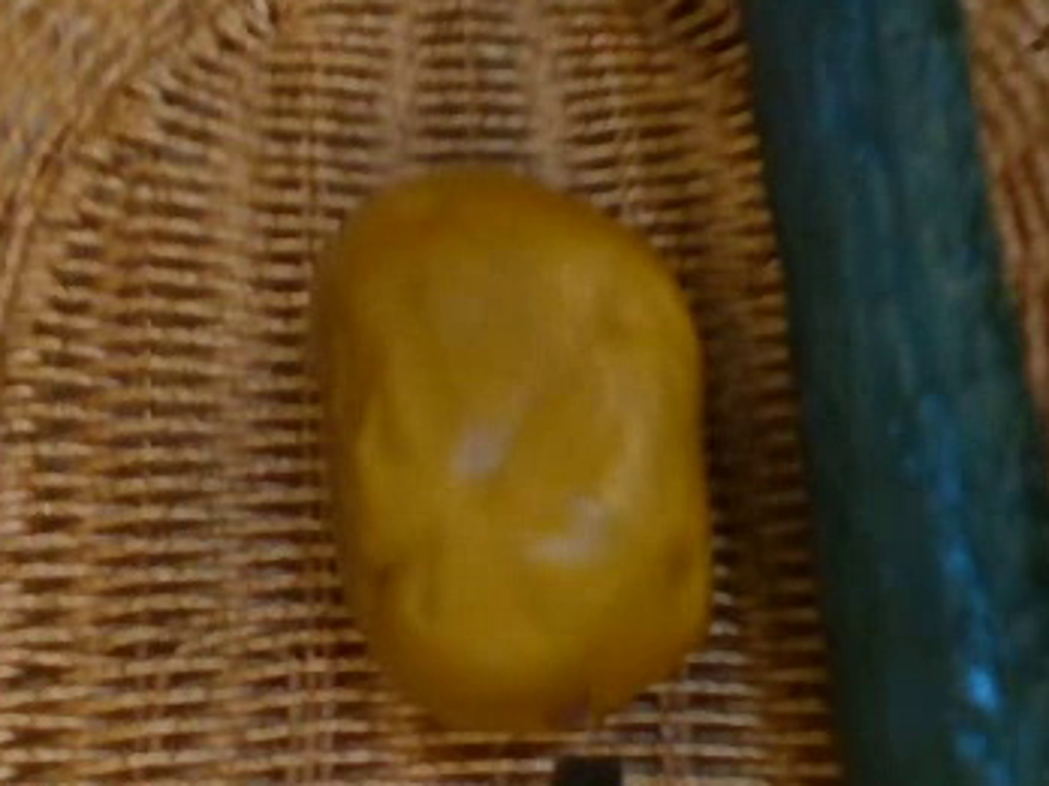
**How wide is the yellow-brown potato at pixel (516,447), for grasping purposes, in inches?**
2.2 inches

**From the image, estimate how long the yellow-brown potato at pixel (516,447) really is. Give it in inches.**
3.6 inches

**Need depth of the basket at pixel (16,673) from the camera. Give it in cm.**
30.5 centimetres

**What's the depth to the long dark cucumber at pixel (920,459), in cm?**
27.0 centimetres

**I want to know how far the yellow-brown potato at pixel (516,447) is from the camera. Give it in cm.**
26.7 centimetres

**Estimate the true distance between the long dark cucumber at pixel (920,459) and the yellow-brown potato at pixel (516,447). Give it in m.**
0.060 metres

